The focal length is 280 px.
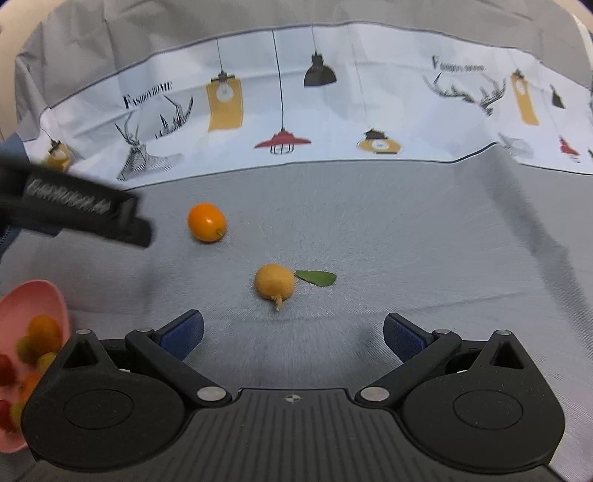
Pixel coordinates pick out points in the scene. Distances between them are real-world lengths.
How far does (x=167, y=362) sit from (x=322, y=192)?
25.0 centimetres

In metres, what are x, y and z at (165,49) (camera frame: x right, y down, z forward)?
(-0.234, -0.361, 0.366)

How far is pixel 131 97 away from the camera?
41.0 centimetres

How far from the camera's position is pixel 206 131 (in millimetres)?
424

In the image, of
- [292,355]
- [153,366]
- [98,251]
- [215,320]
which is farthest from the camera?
[98,251]

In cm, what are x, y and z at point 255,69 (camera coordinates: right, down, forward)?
(-6.7, -31.1, 40.7)

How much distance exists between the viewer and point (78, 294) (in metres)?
0.226

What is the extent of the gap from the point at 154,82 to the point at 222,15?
0.573ft

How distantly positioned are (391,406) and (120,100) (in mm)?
606

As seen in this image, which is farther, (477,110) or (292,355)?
(477,110)

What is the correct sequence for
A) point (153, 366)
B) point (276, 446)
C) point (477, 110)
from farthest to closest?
point (477, 110), point (153, 366), point (276, 446)

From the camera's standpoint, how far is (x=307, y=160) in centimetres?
34.0

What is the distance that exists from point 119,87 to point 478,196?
62.0cm

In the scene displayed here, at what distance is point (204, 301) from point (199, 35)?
454mm

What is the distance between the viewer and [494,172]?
0.884 feet

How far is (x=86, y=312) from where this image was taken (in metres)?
0.211

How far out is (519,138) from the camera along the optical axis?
351 millimetres

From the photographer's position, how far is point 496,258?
0.206 m

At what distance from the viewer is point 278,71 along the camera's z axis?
16.16 inches

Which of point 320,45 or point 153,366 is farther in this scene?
point 320,45

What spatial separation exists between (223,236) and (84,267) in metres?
0.175

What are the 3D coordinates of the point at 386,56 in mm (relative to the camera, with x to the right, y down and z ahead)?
(165, -344, 388)

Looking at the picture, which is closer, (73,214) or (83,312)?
(73,214)
